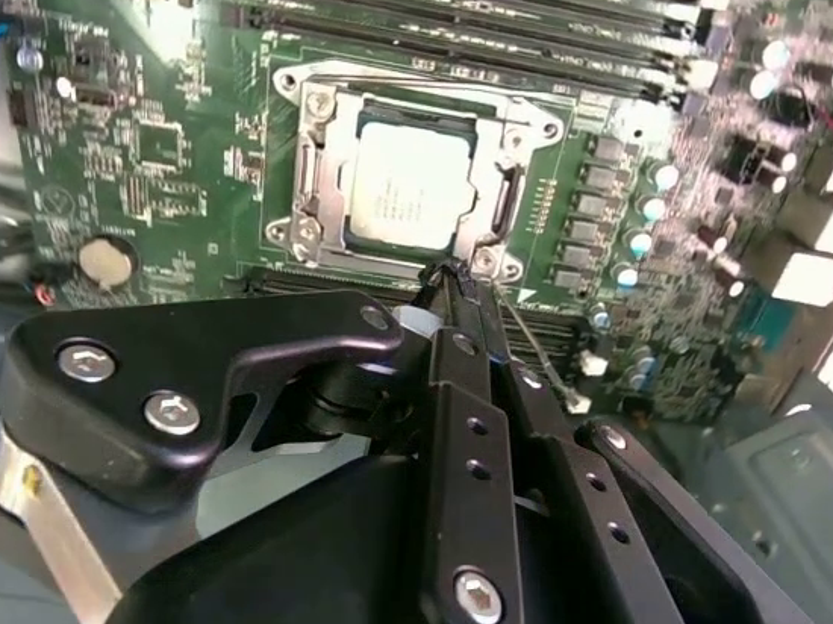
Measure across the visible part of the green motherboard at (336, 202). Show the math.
Real size ≈ 29.1 cm
Opposite edges: (34, 202), (783, 202)
Apparent size = 783 − 34 = 749 px
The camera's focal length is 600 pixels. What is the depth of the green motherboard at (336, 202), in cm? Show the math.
Distance from the camera = focal length × real size / apparent size = 600 × 29.1 / 749 = 23.3 cm
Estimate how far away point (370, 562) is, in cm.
7.2
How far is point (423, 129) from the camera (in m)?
0.21
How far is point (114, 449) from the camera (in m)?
0.07
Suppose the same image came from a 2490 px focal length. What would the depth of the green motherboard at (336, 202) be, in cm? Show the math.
Distance from the camera = focal length × real size / apparent size = 2490 × 29.1 / 749 = 96.7 cm
